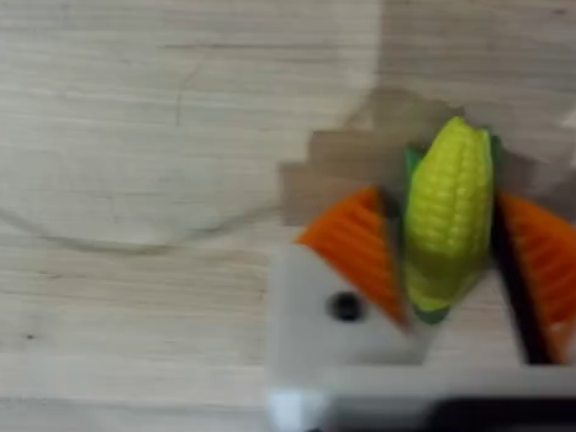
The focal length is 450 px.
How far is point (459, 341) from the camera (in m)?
0.23
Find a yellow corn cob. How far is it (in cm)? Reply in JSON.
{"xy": [450, 193], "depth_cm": 17.7}
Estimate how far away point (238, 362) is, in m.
0.24
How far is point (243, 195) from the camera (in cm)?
19.0
